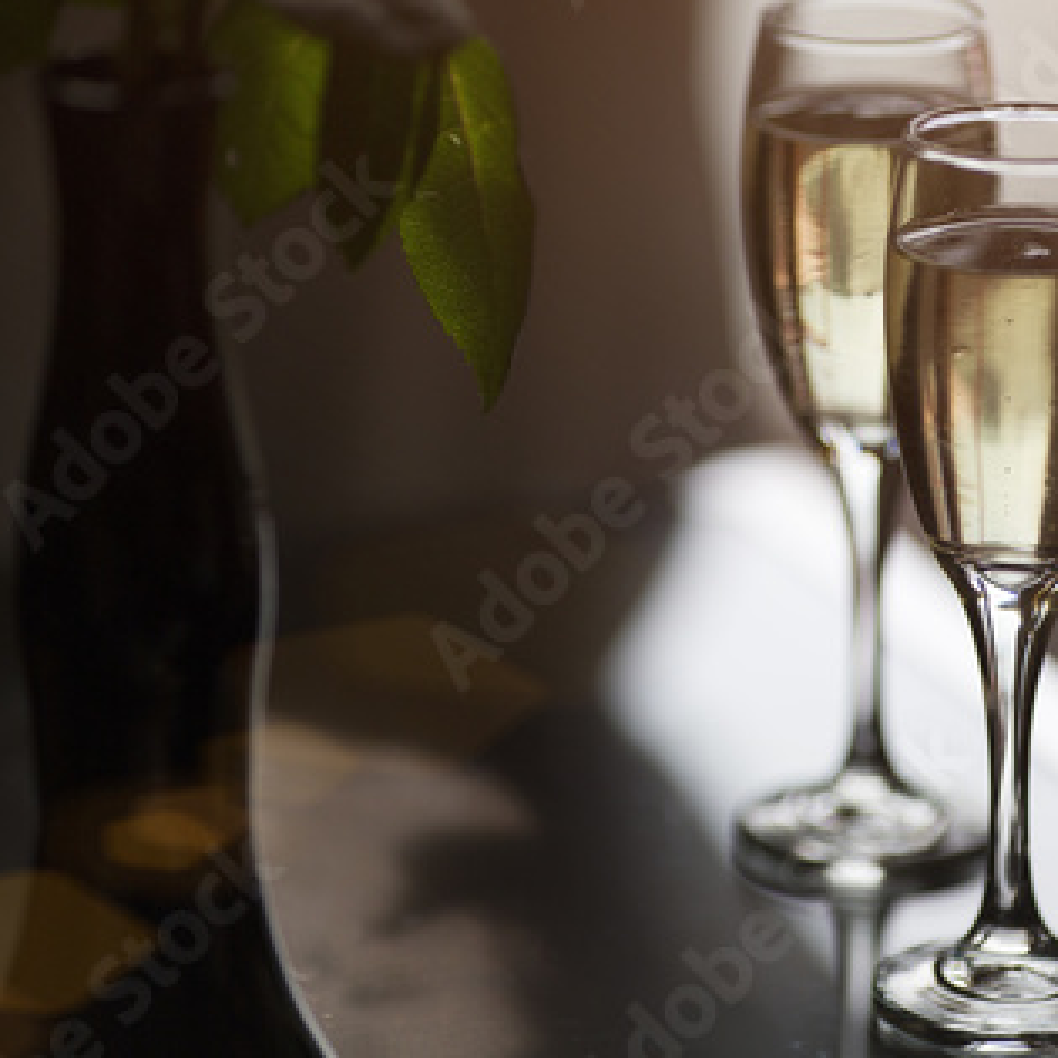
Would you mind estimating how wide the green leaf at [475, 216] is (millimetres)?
27
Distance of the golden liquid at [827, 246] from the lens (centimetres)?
86.8
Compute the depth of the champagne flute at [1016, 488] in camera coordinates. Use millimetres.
777
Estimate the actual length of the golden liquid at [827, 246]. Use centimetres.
8.1
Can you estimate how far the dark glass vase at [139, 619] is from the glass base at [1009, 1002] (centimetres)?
21.2
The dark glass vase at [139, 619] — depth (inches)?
32.9
